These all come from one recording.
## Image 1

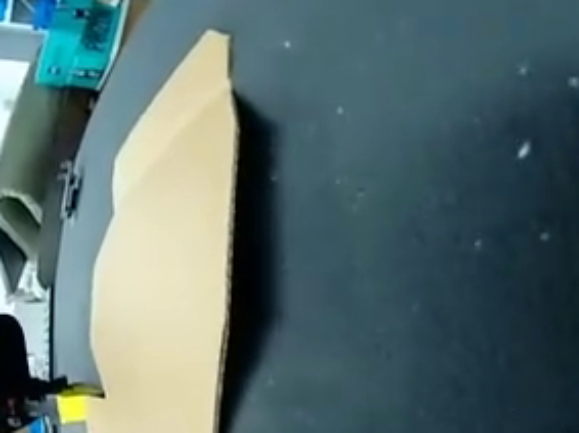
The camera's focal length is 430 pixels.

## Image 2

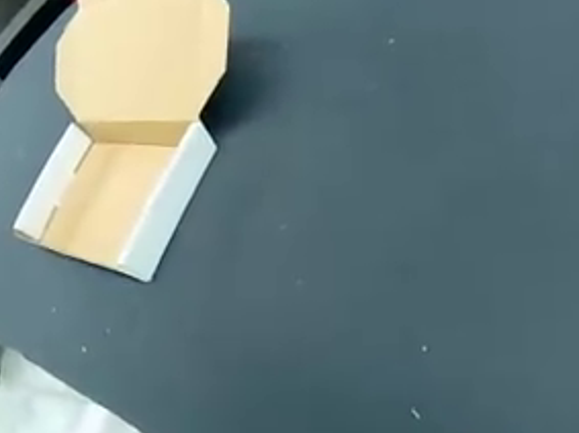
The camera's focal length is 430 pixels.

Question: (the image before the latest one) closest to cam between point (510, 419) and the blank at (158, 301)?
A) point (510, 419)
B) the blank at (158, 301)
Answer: A) point (510, 419)

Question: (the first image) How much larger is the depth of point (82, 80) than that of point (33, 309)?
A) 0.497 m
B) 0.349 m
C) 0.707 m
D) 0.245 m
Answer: B) 0.349 m

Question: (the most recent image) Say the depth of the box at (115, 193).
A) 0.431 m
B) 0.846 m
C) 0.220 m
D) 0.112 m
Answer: A) 0.431 m

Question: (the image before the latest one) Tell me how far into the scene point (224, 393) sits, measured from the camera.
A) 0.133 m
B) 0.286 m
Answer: A) 0.133 m

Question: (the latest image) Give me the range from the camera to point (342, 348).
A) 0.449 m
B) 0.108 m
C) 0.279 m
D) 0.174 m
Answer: C) 0.279 m

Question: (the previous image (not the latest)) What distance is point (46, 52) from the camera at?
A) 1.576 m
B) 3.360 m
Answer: A) 1.576 m

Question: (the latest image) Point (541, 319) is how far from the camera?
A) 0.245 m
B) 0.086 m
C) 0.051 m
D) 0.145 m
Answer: A) 0.245 m

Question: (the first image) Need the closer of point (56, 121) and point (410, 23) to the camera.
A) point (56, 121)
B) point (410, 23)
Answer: B) point (410, 23)

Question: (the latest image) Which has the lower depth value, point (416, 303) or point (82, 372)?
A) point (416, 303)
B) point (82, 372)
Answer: A) point (416, 303)

